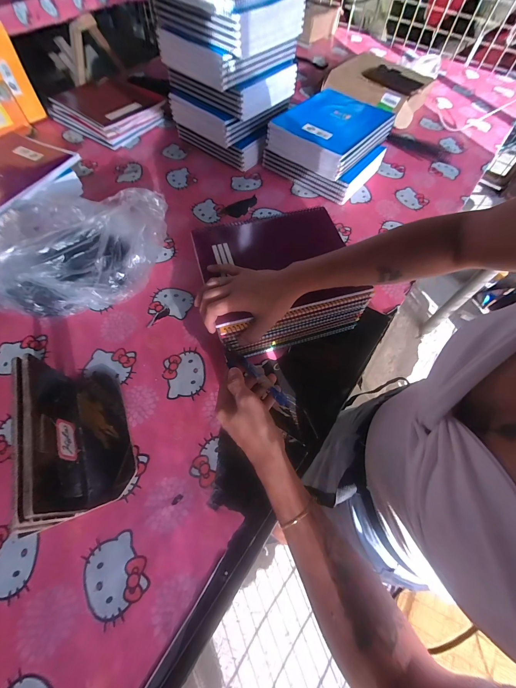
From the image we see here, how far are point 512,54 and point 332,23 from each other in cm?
80.4

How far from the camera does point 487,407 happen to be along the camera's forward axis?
0.704ft

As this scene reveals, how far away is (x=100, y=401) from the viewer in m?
0.46

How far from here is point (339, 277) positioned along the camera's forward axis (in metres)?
0.38

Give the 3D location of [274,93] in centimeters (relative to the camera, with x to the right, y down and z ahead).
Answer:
(4.2, -63.5, 70.8)

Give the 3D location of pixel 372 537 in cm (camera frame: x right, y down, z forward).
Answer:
(15.1, 25.6, 36.9)

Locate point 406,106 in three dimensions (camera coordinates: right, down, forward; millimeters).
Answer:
(465, -745, 877)

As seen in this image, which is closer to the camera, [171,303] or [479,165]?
[171,303]

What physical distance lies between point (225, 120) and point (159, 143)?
26.2 cm

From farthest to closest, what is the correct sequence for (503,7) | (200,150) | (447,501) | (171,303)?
(503,7)
(200,150)
(171,303)
(447,501)

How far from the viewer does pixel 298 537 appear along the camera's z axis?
284mm

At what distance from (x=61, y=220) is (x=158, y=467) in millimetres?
573

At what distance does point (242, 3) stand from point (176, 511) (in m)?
0.90

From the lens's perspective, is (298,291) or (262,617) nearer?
(298,291)

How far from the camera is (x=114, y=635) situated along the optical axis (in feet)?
1.09

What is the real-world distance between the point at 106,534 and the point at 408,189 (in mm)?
993

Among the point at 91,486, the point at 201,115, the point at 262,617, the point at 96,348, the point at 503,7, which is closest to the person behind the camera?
the point at 91,486

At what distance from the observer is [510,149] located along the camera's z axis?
4.435ft

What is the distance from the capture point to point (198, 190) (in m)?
0.73

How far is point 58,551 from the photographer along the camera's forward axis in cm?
37.0

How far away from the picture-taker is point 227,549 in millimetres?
374

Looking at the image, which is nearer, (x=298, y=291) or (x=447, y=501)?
(x=447, y=501)

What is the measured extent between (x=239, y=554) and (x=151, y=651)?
0.13m
